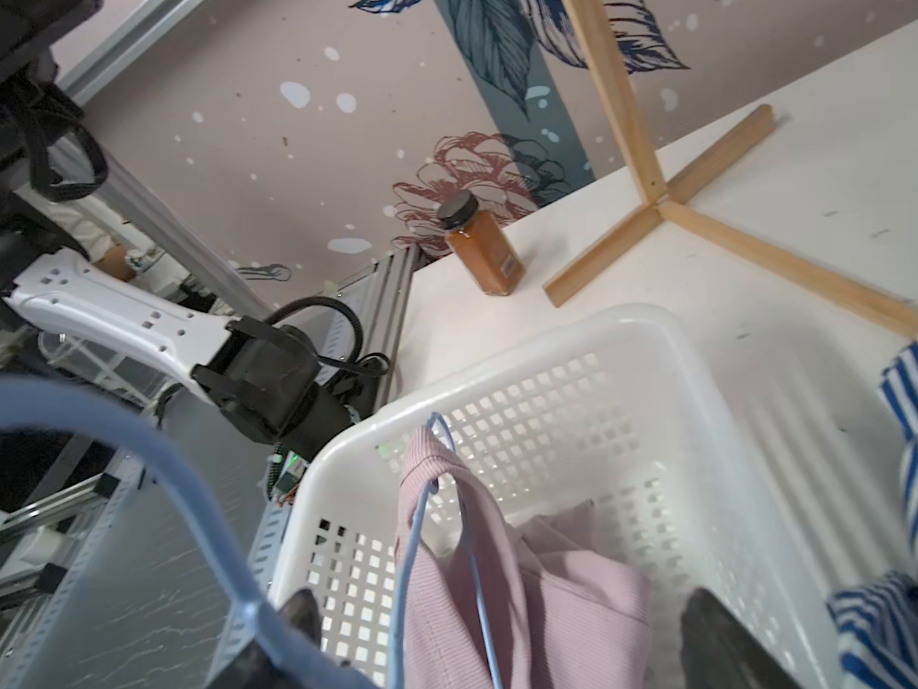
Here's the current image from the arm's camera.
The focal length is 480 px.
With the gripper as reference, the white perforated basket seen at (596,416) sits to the right.
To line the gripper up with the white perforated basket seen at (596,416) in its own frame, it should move 6 centimetres to the right and 9 centimetres down.
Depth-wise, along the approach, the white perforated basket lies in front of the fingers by 20 centimetres.
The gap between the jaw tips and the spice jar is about 41 centimetres.
